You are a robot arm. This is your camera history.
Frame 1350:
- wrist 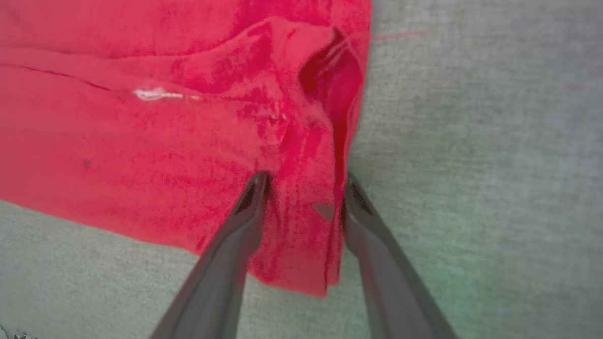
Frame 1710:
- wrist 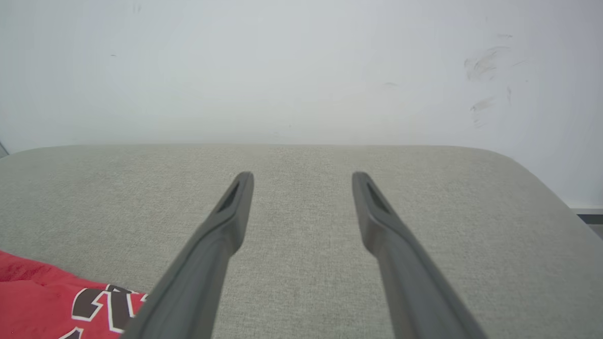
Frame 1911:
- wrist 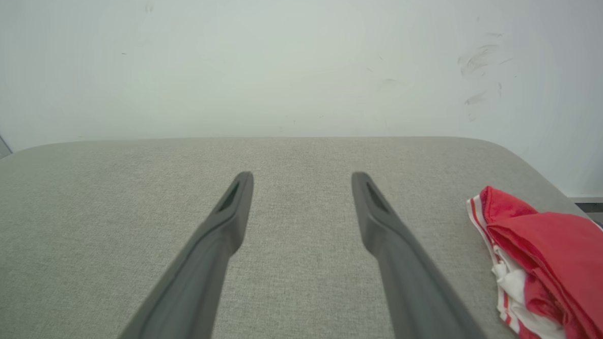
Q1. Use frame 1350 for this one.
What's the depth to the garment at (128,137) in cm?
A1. About 11.4 centimeters.

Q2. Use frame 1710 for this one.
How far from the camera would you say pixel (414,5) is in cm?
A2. About 46.6 centimeters.

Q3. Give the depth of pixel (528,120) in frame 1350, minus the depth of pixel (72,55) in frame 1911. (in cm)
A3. -54.4 centimeters.

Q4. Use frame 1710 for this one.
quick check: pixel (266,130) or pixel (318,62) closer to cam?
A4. Pixel (318,62).

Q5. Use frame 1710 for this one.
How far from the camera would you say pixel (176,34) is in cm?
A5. About 54.3 centimeters.

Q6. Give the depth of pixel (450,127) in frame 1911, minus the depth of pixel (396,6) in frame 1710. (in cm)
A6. 15.2 centimeters.

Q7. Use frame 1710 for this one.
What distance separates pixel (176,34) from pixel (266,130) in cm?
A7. About 29.2 centimeters.

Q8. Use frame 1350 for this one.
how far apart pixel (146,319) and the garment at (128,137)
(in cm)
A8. About 9.5 centimeters.

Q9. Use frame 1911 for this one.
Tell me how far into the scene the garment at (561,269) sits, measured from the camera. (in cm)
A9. About 18.4 centimeters.

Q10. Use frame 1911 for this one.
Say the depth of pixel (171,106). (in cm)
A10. About 66.8 centimeters.

